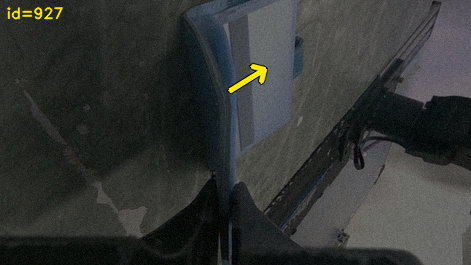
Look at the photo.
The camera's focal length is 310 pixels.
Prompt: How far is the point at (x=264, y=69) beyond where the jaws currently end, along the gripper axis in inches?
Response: 2.7 in.

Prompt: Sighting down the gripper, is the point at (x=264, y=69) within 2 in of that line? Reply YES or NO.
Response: YES

